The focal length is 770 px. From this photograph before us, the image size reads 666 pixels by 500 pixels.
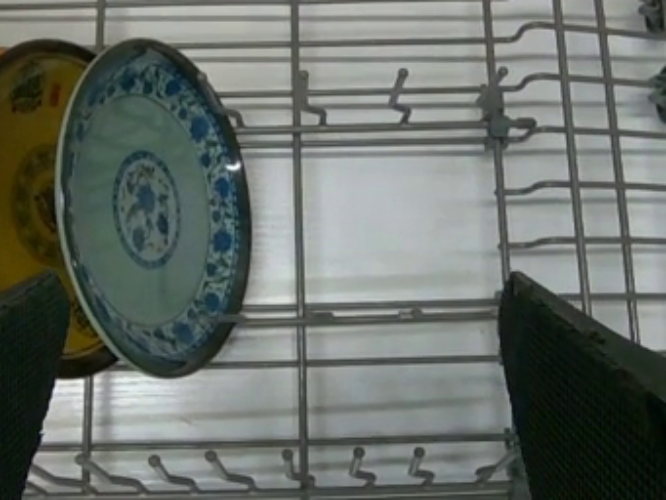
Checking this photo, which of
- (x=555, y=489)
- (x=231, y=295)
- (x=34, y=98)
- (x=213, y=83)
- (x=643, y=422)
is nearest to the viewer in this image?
(x=643, y=422)

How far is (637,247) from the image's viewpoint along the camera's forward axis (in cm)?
45.0

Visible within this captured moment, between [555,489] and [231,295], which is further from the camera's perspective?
[231,295]

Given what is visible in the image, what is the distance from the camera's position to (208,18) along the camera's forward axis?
0.444 meters

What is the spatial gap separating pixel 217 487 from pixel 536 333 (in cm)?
31.9

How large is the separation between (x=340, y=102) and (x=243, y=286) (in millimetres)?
124

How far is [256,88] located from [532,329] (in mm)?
341

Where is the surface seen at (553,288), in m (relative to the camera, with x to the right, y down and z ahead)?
(0.125, 0.021, 0.441)

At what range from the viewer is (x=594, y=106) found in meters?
0.457

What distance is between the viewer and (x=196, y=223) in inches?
15.20

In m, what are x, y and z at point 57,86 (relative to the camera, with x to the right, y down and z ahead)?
(-0.127, -0.075, 0.344)

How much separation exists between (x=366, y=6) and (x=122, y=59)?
0.186m

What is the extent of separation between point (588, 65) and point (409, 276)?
17.1 cm

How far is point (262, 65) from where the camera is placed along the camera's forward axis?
0.443 m

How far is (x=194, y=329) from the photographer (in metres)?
0.368

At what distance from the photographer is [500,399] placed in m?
0.428

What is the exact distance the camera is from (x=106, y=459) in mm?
405

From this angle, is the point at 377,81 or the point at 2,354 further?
the point at 377,81

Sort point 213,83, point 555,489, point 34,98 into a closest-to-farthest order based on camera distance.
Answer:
point 555,489 < point 34,98 < point 213,83

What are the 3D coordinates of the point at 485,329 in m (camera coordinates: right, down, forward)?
(0.084, 0.043, 0.433)

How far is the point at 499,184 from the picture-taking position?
435mm

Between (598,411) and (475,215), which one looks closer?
(598,411)

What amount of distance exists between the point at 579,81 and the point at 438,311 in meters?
0.148
